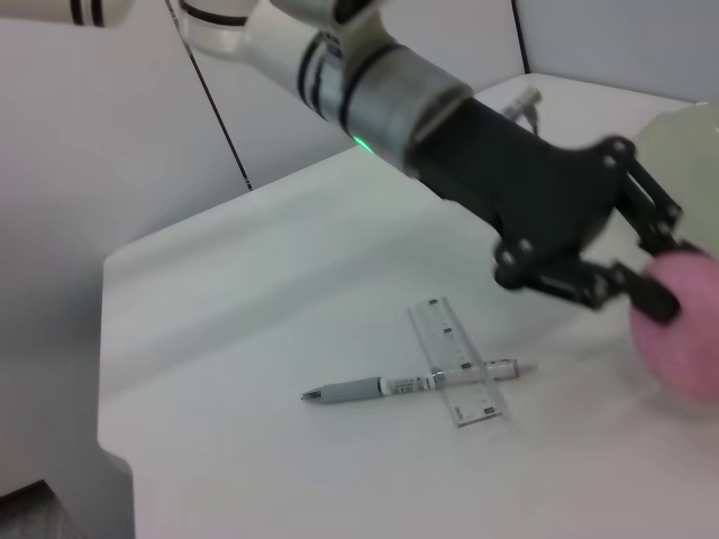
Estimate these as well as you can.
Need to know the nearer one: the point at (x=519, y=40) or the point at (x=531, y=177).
point at (x=531, y=177)

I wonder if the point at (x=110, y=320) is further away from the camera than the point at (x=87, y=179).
No.

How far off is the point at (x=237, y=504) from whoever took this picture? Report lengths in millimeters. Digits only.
381

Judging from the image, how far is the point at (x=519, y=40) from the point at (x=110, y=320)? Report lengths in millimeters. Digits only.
619

